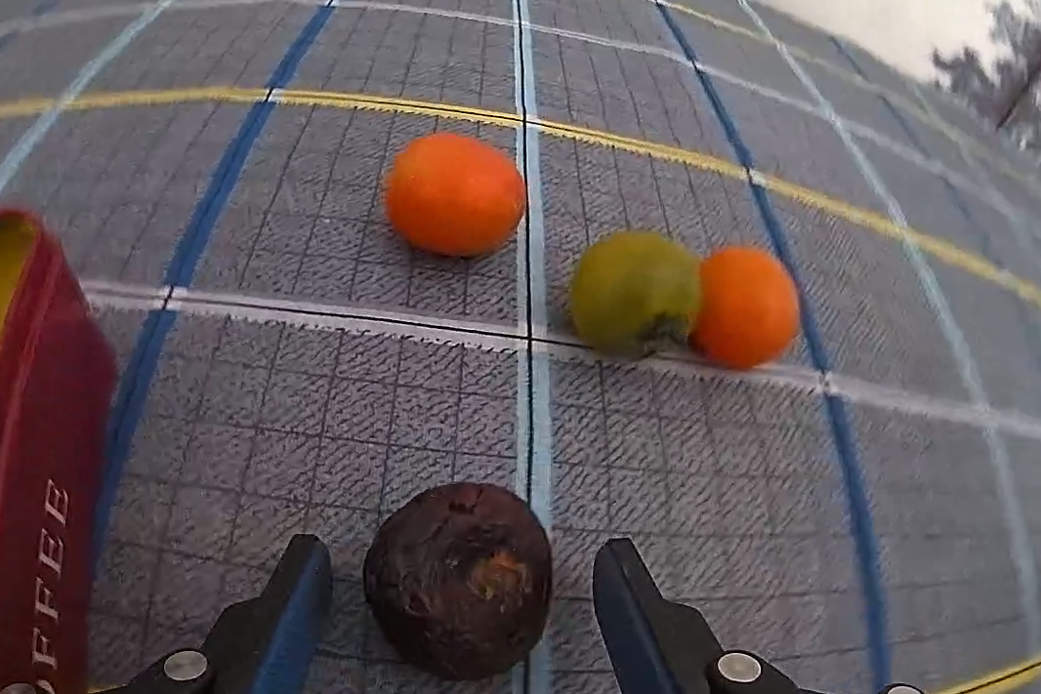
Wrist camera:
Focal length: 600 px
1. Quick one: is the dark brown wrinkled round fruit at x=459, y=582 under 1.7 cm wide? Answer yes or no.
No.
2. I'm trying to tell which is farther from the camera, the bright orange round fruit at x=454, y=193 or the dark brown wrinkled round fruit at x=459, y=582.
The bright orange round fruit.
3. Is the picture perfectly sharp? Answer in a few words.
No, it's a bit soft.
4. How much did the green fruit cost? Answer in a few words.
Can't tell from the photo.
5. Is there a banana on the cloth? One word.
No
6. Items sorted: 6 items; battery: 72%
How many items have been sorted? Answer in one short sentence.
6 items have been sorted.
